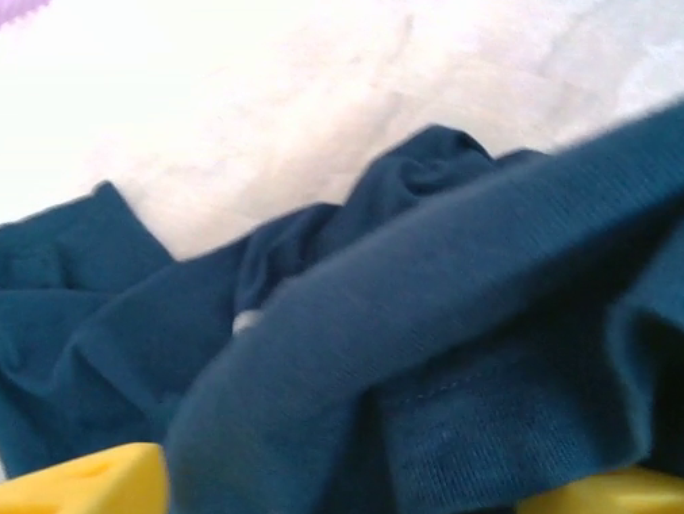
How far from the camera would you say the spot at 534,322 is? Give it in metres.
~0.070 m
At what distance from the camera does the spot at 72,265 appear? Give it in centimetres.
~35.1 cm
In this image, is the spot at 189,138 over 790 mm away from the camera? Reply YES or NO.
NO
